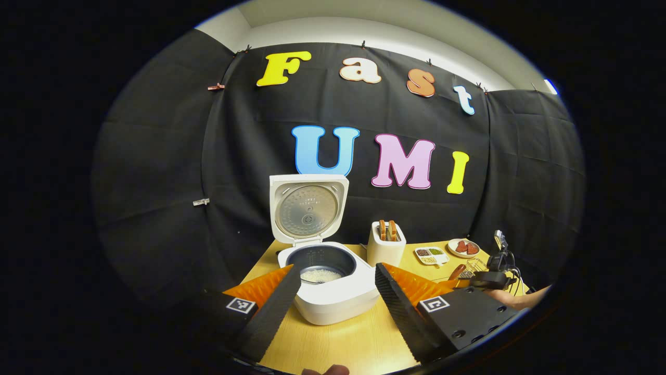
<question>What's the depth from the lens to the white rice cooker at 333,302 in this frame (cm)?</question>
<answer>approx. 26.0 cm</answer>
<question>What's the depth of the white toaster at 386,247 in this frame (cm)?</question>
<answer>approx. 55.0 cm</answer>
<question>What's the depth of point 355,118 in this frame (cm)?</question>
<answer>approx. 73.8 cm</answer>
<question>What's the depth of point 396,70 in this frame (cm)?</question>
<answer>approx. 68.2 cm</answer>
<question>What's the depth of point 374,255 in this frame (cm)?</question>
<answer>approx. 58.0 cm</answer>
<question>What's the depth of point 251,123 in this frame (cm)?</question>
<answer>approx. 70.7 cm</answer>
